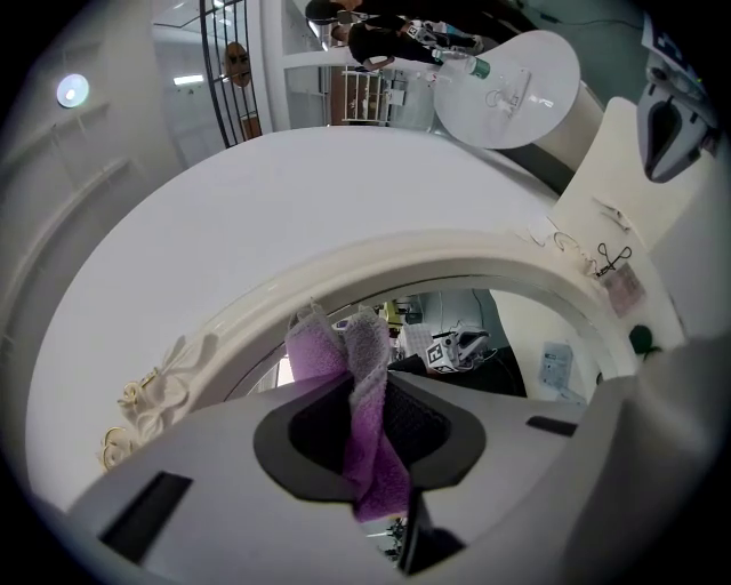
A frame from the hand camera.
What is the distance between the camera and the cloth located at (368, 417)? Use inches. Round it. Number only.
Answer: 3
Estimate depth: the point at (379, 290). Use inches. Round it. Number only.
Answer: 6
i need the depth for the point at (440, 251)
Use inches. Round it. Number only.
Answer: 6
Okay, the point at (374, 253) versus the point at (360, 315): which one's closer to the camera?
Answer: point at (360, 315)
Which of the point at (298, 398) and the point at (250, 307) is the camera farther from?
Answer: point at (250, 307)
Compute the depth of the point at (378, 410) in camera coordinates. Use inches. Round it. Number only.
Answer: 3
